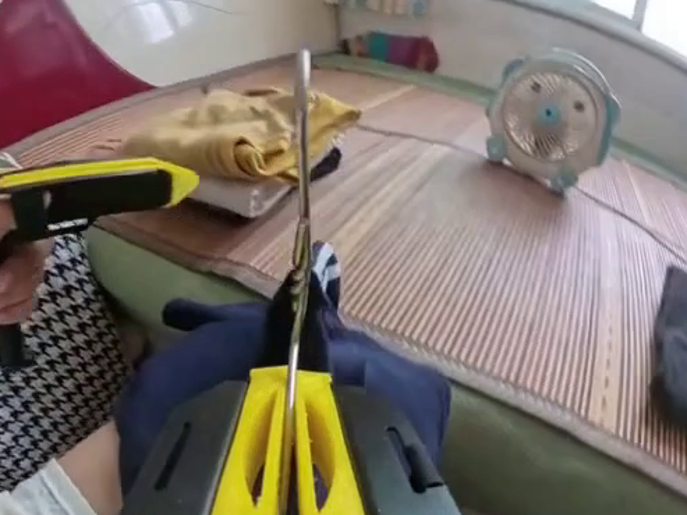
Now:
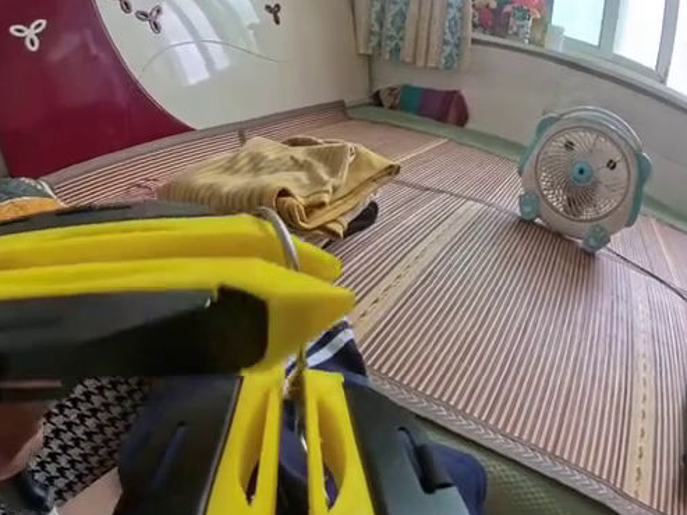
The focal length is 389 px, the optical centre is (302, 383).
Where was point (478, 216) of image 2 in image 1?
[444, 159]
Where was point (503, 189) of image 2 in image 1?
[471, 133]
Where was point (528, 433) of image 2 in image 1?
[491, 364]
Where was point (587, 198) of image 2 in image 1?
[555, 139]
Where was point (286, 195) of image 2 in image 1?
[244, 144]
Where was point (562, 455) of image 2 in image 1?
[525, 384]
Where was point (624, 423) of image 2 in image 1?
[590, 354]
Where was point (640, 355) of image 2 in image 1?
[607, 290]
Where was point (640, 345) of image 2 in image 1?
[607, 281]
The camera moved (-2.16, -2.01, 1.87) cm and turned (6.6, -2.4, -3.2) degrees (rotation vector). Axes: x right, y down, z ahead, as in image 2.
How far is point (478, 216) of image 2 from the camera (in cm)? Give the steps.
Match in image 1: (444, 159)
Lens distortion: too large to triangulate
Depth ≈ 85.1 cm
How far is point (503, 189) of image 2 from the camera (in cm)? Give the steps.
Match in image 1: (471, 133)
Lens distortion: too large to triangulate
Depth ≈ 101.2 cm
